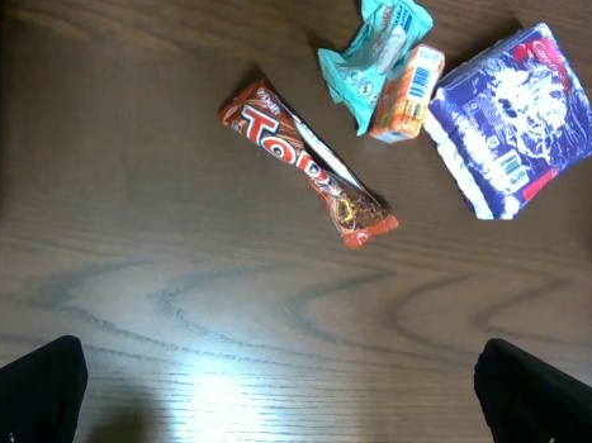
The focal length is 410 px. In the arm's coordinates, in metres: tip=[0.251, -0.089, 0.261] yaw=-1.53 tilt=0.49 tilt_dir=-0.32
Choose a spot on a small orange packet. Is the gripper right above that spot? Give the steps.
Small orange packet: at (408, 91)
Spot straight below the gripper: (218, 254)
Gap right in the picture ~ 0.147 m
Gap up in the picture ~ 0.134 m
Picture right, in the arm's axes = (cos(yaw), sin(yaw)) = (cos(-1.53), sin(-1.53)) = (0.041, -0.999)
Picture up, in the arm's axes = (-sin(yaw), cos(yaw)) = (0.999, 0.041)
Move = gap right * picture right + gap up * picture up = 0.147 * (0.041, -0.999) + 0.134 * (0.999, 0.041) = (0.140, -0.141) m
Target = tip + move = (0.251, -0.089) + (0.140, -0.141) = (0.391, -0.230) m
Length of the move = sqrt(0.140**2 + (-0.141)**2) = 0.199 m
Lined up (within 0.02 m)? 0.199 >= 0.02, so no
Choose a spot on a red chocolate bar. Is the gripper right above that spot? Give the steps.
Red chocolate bar: at (309, 166)
Spot straight below the gripper: (218, 254)
Gap right in the picture ~ 0.074 m
Gap up in the picture ~ 0.076 m
Picture right, in the arm's axes = (cos(yaw), sin(yaw)) = (cos(-1.53), sin(-1.53)) = (0.041, -0.999)
Picture up, in the arm's axes = (-sin(yaw), cos(yaw)) = (0.999, 0.041)
Move = gap right * picture right + gap up * picture up = 0.074 * (0.041, -0.999) + 0.076 * (0.999, 0.041) = (0.079, -0.071) m
Target = tip + move = (0.251, -0.089) + (0.079, -0.071) = (0.330, -0.160) m
Length of the move = sqrt(0.079**2 + (-0.071)**2) = 0.106 m
Lined up (within 0.02 m)? 0.106 >= 0.02, so no
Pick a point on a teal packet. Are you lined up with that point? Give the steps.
Teal packet: at (375, 56)
Spot straight below the gripper: (218, 254)
Gap right in the picture ~ 0.124 m
Gap up in the picture ~ 0.166 m
Picture right, in the arm's axes = (cos(yaw), sin(yaw)) = (cos(-1.53), sin(-1.53)) = (0.041, -0.999)
Picture up, in the arm's axes = (-sin(yaw), cos(yaw)) = (0.999, 0.041)
Move = gap right * picture right + gap up * picture up = 0.124 * (0.041, -0.999) + 0.166 * (0.999, 0.041) = (0.171, -0.117) m
Target = tip + move = (0.251, -0.089) + (0.171, -0.117) = (0.422, -0.206) m
Length of the move = sqrt(0.171**2 + (-0.117)**2) = 0.207 m
Lined up (within 0.02 m)? 0.207 >= 0.02, so no
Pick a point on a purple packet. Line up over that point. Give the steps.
Purple packet: at (516, 119)
Spot straight below the gripper: (218, 254)
Gap right in the picture ~ 0.236 m
Gap up in the picture ~ 0.114 m
Picture right, in the arm's axes = (cos(yaw), sin(yaw)) = (cos(-1.53), sin(-1.53)) = (0.041, -0.999)
Picture up, in the arm's axes = (-sin(yaw), cos(yaw)) = (0.999, 0.041)
Move = gap right * picture right + gap up * picture up = 0.236 * (0.041, -0.999) + 0.114 * (0.999, 0.041) = (0.124, -0.231) m
Target = tip + move = (0.251, -0.089) + (0.124, -0.231) = (0.375, -0.320) m
Length of the move = sqrt(0.124**2 + (-0.231)**2) = 0.262 m
Lined up before moving (within 0.02 m)? 0.262 >= 0.02, so no
